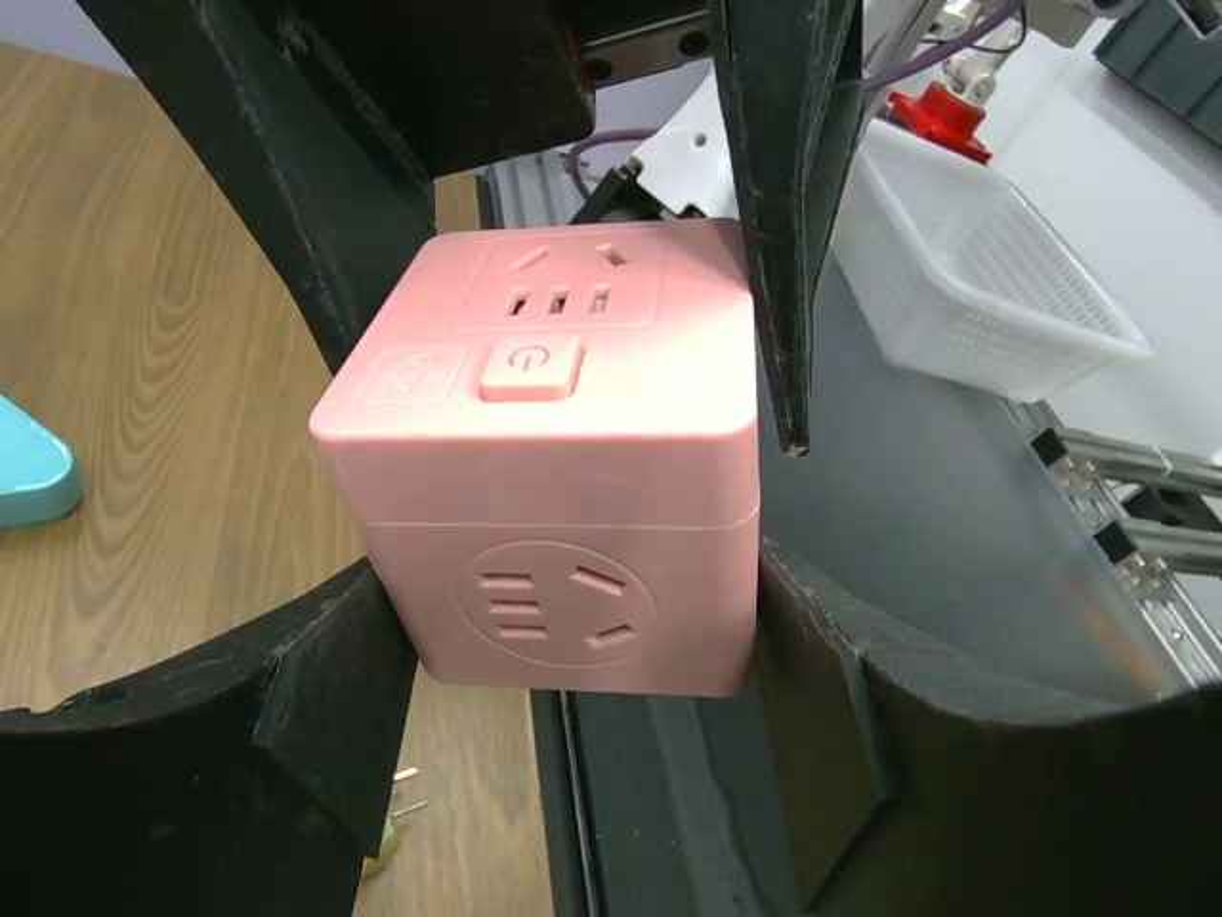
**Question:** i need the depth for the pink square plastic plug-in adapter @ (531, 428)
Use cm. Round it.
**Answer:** about 9 cm

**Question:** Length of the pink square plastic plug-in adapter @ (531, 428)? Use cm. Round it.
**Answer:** about 8 cm

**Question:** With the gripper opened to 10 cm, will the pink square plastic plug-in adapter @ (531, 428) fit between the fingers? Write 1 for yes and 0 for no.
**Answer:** 1

